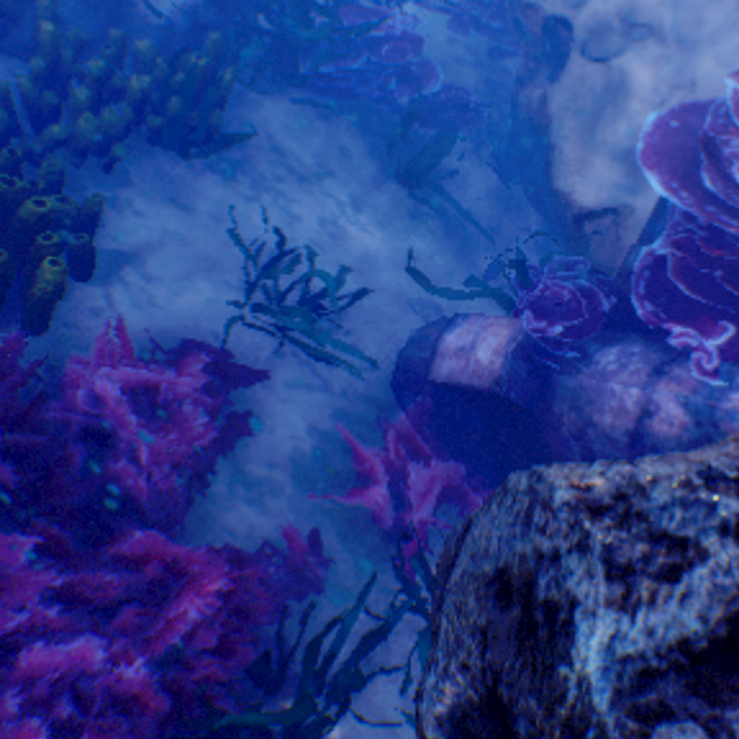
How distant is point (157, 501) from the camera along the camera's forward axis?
5.11 m

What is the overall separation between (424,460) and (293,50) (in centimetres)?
449

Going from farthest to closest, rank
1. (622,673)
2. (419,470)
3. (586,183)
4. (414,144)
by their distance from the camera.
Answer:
(414,144) → (586,183) → (419,470) → (622,673)

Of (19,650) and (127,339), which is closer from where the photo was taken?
(19,650)

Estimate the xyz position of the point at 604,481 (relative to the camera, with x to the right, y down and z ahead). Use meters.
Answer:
(0.80, 0.36, 2.71)

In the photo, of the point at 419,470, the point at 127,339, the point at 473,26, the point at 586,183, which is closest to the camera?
the point at 127,339

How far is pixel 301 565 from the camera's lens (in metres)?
5.41

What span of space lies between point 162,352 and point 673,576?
176 inches

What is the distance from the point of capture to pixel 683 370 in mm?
4770

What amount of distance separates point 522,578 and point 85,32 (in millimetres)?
7019

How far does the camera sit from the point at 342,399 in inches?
260

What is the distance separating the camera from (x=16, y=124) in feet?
22.1

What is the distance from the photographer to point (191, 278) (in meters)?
6.62

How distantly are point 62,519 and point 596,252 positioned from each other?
419 centimetres

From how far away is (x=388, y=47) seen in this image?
830 centimetres

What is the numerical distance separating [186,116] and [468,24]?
4.48m

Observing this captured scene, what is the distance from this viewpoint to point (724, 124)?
4.89 m

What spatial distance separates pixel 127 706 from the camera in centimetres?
411

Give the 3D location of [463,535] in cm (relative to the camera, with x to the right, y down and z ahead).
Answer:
(37, 59, 308)

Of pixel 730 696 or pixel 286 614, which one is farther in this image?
pixel 286 614

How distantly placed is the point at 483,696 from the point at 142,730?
6.94 feet

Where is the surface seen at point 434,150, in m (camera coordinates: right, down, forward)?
(0.66, -2.13, 7.68)

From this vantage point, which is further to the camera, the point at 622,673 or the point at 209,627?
the point at 209,627
